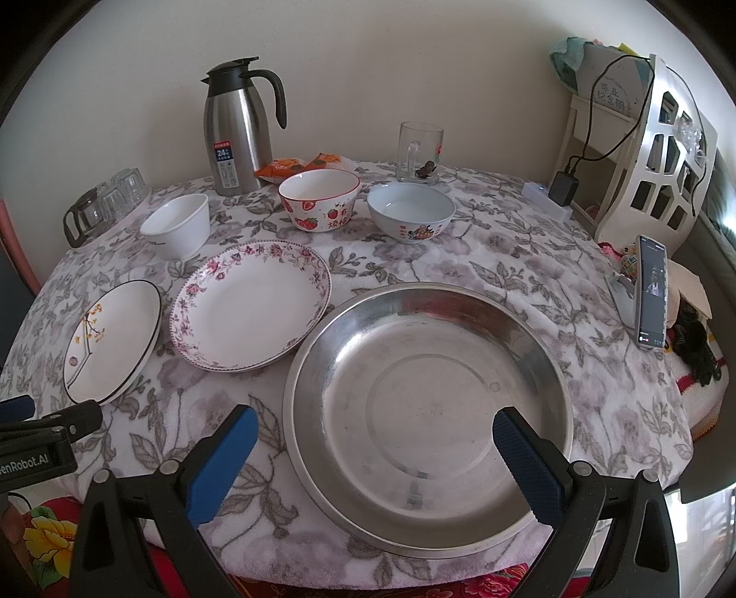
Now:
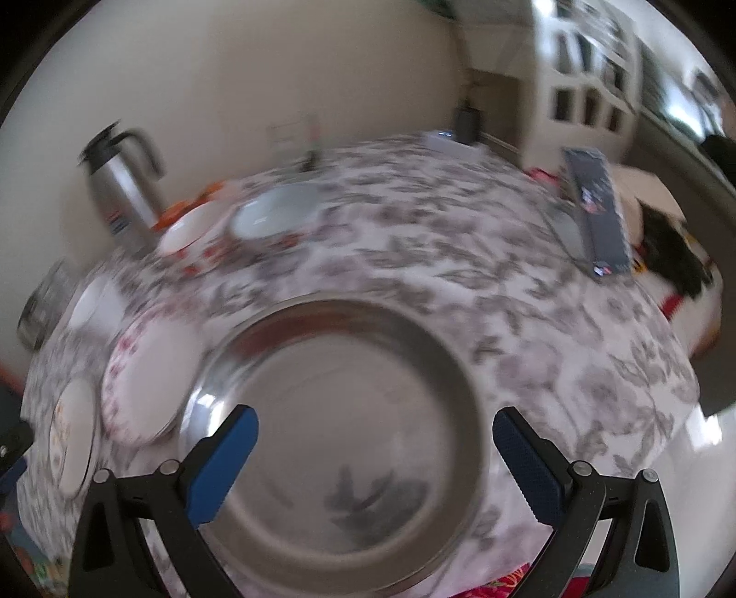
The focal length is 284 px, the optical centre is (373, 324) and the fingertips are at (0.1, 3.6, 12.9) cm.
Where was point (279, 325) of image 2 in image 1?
[411, 301]
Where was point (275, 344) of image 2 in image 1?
[400, 316]
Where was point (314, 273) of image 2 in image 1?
[433, 268]
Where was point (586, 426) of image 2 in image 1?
[617, 447]
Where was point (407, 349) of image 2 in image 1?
[514, 353]
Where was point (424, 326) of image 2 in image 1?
[536, 339]
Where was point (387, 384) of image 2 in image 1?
[491, 377]
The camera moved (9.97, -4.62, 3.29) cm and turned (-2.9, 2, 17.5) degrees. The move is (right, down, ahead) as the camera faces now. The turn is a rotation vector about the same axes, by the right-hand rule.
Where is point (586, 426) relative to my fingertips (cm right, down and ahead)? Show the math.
Same point in image 1: (617, 447)
Lens distortion: too large to triangulate
Depth by eye ~ 17.1 cm
Right of the camera ~ 17.4 cm
Down from the camera ~ 8.3 cm
From the fingertips = (right, down, depth) - fingertips = (17.4, 8.3, 17.1) - (0.1, 3.6, 12.9) = (17.3, 4.7, 4.2) cm
Between the fingers? no
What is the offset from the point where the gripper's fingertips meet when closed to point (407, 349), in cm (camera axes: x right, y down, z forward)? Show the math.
Same point in image 1: (514, 353)
Lens distortion: too large to triangulate
Depth by eye ~ 22.1 cm
Right of the camera = (x - centre x) * depth / focal length = (407 - 373) * 22.1 / 284 = 2.6 cm
Down from the camera = (y - centre y) * depth / focal length = (349 - 324) * 22.1 / 284 = 1.9 cm
From the fingertips = (right, down, depth) - fingertips = (2.6, 1.9, 22.1) - (0.1, 3.6, 12.9) = (2.5, -1.7, 9.2) cm
Between the fingers? no
